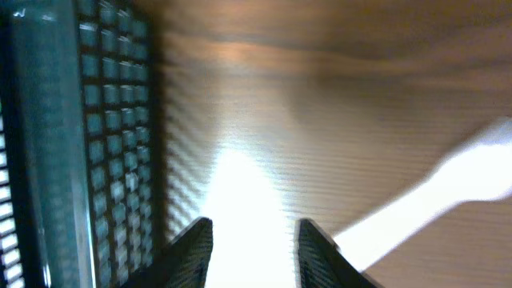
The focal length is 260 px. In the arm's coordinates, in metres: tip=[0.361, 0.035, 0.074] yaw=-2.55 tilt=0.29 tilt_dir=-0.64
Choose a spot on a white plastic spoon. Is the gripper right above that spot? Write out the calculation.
White plastic spoon: at (470, 177)
Spot straight below the gripper: (266, 174)
Offset right in the image ≈ 0.129 m
Offset up in the image ≈ 0.004 m
Image right, in the arm's axes = (cos(yaw), sin(yaw)) = (cos(-2.55), sin(-2.55)) = (-0.830, -0.558)
Image up, in the arm's axes = (-sin(yaw), cos(yaw)) = (0.558, -0.830)
Move = offset right * image right + offset up * image up = 0.129 * (-0.830, -0.558) + 0.004 * (0.558, -0.830) = (-0.105, -0.075) m
New position = tip + move = (0.361, 0.035) + (-0.105, -0.075) = (0.256, -0.040) m
Distance to move = sqrt((-0.105)^2 + (-0.075)^2) = 0.129 m
Lined up (within 0.02 m)? 0.129 >= 0.02, so no
